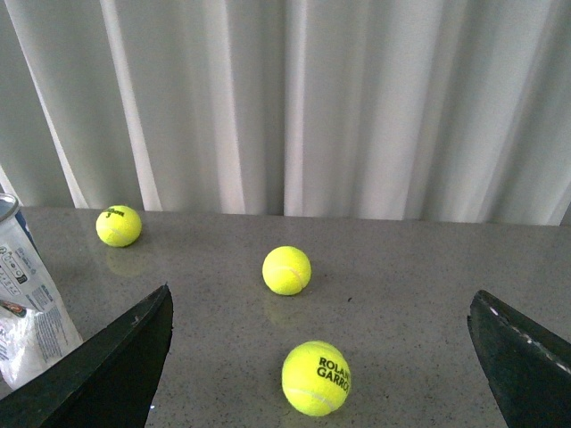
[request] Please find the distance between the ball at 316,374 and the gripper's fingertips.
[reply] 263 mm.
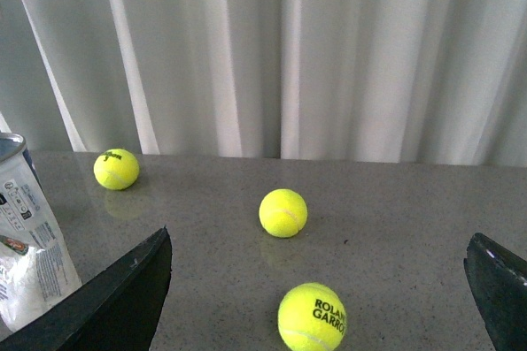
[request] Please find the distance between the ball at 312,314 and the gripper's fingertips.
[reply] 262 mm.
